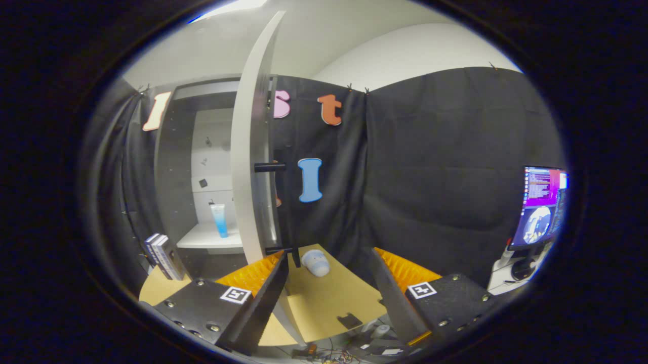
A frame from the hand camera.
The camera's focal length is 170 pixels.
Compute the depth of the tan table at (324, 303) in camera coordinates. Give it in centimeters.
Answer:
The tan table at (324, 303) lies at roughly 54.4 cm from the camera.
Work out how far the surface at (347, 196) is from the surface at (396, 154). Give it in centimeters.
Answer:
The surface at (396, 154) lies at a distance from the surface at (347, 196) of about 44.3 cm.
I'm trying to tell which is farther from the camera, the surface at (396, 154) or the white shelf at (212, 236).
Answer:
Between the surface at (396, 154) and the white shelf at (212, 236), the one lying at greater depth is the surface at (396, 154).
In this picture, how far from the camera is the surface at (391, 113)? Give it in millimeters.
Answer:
The camera sees the surface at (391, 113) at a depth of 880 mm.
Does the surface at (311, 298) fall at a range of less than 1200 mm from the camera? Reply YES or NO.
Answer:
YES.
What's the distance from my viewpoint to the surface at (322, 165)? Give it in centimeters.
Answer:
The camera is separated from the surface at (322, 165) by 99.5 cm.
